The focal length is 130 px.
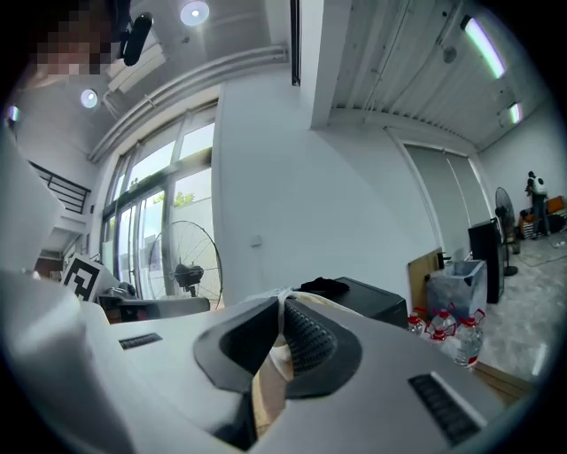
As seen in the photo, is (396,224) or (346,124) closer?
(396,224)

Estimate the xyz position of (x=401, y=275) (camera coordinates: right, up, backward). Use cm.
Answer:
(110.7, -42.1, -98.3)

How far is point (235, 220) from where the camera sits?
44.53 inches

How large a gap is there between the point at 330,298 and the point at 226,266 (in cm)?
89.5

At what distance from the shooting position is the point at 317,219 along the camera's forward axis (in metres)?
1.105

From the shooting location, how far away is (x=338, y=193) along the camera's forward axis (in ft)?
3.745

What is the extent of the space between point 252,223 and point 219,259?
0.454 metres

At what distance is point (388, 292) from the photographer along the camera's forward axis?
0.355 metres

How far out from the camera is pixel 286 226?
1103 mm

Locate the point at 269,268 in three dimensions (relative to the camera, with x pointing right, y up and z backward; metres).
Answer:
(-0.114, -0.303, -1.048)

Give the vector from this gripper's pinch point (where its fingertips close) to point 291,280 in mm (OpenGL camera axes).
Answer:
(70, -345, -917)

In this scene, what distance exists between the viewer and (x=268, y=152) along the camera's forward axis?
124.6 centimetres

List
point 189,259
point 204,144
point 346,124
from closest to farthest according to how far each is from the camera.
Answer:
point 189,259, point 346,124, point 204,144

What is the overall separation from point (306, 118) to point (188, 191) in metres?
1.809

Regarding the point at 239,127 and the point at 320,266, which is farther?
the point at 239,127

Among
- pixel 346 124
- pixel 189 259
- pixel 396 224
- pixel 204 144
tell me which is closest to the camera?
pixel 189 259

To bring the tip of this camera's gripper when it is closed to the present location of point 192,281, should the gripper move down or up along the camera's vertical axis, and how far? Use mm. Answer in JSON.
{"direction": "down", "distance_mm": 323}

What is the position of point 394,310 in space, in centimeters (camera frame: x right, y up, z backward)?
(29.5, -21.4, -26.3)

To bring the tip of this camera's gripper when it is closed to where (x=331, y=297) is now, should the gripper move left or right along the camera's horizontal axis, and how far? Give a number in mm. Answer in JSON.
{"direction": "right", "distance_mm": 193}

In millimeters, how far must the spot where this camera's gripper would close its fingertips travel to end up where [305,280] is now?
992

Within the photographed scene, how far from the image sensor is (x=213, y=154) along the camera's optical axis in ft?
4.183

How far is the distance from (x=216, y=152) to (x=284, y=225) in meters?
1.135

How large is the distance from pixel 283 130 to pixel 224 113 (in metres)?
0.971

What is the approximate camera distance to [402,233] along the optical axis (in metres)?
1.054

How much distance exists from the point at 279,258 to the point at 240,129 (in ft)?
5.064

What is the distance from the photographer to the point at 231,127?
1352 millimetres
